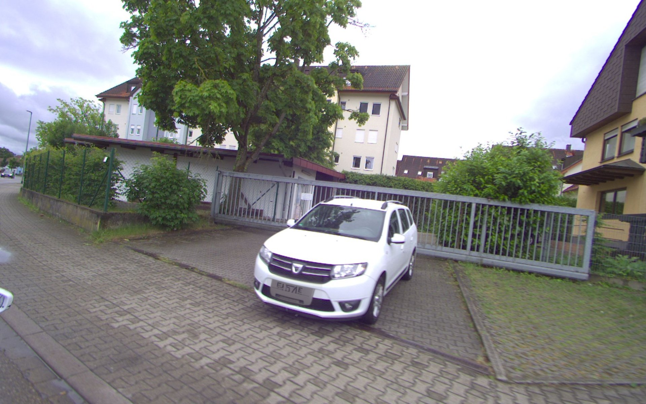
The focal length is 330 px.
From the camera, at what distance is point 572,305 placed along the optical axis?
586 cm

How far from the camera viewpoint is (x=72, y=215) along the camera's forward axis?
962cm

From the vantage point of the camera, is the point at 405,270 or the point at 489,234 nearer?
the point at 405,270

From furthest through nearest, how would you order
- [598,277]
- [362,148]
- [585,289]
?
[362,148]
[598,277]
[585,289]

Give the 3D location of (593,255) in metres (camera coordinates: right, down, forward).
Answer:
(6.85, 1.09, 8.45)

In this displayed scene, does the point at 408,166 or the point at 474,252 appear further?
the point at 408,166

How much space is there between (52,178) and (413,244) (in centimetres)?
1503

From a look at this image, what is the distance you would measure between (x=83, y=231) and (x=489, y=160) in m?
11.3

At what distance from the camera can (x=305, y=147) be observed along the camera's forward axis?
1248 centimetres

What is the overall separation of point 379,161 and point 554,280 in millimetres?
27495

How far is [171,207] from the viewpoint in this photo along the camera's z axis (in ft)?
28.4

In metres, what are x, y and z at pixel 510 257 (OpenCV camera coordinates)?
(5.00, 1.20, 8.91)

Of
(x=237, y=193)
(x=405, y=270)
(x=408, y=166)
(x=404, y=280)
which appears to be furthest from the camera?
(x=408, y=166)

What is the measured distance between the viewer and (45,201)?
38.4 ft

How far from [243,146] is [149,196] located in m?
3.98

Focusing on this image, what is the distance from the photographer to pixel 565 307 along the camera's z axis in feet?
18.7

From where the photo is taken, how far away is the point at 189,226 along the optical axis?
31.1 ft

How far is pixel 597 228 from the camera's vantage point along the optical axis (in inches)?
337

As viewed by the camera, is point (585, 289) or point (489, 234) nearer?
point (585, 289)

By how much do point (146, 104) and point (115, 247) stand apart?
5.51m

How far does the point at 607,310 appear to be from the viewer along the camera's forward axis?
5810 millimetres

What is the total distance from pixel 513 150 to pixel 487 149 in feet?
2.17

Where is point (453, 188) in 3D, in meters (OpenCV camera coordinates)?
(3.66, -0.62, 9.41)
